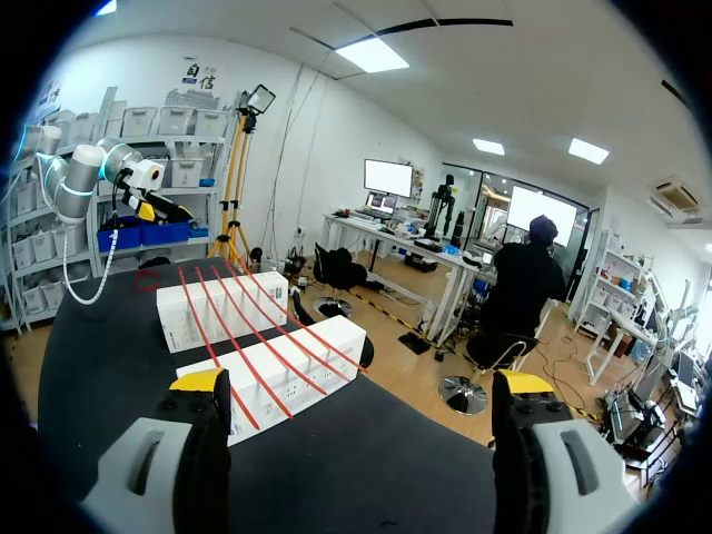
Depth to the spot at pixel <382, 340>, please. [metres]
1.831

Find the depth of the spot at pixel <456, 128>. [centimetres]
331.4

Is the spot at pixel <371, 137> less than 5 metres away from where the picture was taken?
yep

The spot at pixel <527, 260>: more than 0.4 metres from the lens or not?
yep

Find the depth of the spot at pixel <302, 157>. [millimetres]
2603

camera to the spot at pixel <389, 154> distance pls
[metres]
3.842

